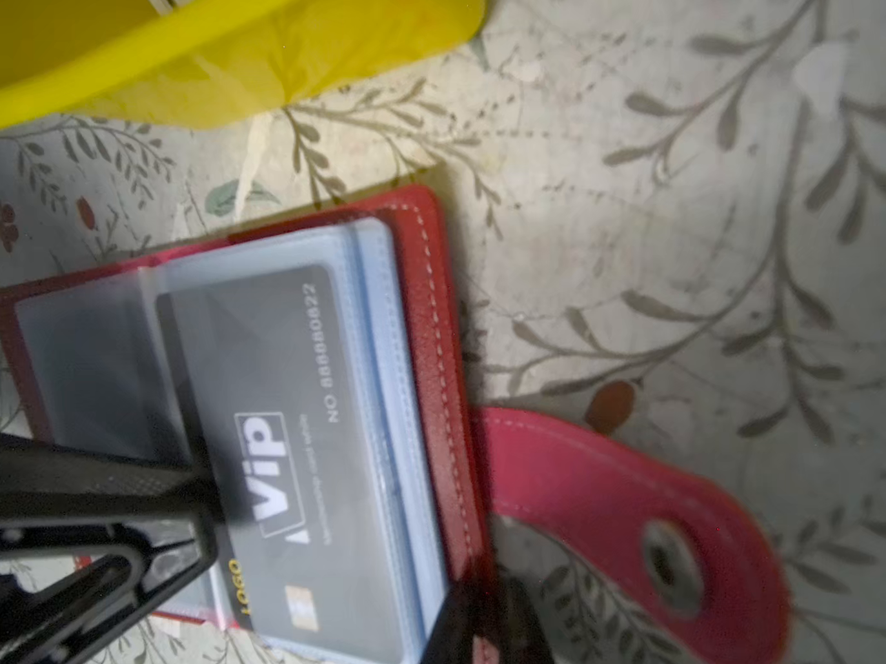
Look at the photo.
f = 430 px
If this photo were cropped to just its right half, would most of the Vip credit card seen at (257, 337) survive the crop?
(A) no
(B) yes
A

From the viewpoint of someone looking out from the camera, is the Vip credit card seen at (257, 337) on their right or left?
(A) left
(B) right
A

